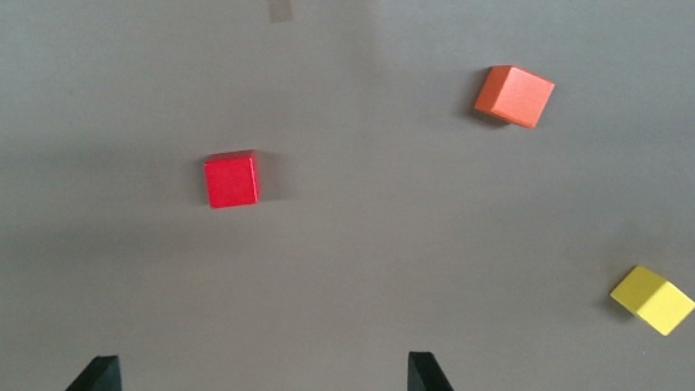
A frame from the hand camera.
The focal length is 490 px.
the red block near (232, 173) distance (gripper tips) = 337 millimetres
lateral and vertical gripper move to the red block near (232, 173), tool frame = left: 57 millimetres, then up: 40 millimetres
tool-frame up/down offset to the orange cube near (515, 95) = up: 117 millimetres
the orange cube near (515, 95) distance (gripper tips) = 414 millimetres
